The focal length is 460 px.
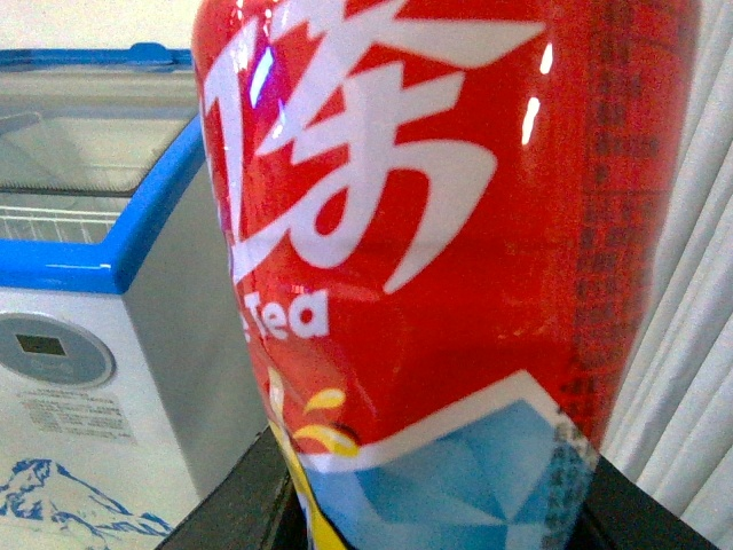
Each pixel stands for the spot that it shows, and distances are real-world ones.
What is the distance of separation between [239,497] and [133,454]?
424 mm

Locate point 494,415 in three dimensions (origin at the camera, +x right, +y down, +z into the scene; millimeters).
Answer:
(17, 18, 62)

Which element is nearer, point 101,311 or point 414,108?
point 414,108

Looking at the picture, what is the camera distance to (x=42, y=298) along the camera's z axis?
1.046 ft

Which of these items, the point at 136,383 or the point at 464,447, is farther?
the point at 136,383

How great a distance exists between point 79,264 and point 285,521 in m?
0.308

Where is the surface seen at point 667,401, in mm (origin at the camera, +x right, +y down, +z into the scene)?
(278, 112, 419)

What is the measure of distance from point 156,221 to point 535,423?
0.349m

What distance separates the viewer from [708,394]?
1.218 ft

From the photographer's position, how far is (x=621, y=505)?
2.53 inches

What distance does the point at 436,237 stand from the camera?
0.058m

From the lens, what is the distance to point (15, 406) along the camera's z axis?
388 millimetres

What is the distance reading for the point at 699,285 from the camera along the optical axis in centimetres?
38.0

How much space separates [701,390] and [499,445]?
0.416 meters

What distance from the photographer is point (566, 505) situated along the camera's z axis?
66mm

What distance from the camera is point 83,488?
457 millimetres

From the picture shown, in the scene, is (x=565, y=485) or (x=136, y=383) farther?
(x=136, y=383)

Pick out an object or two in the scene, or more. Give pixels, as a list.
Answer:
- drink (458,229)
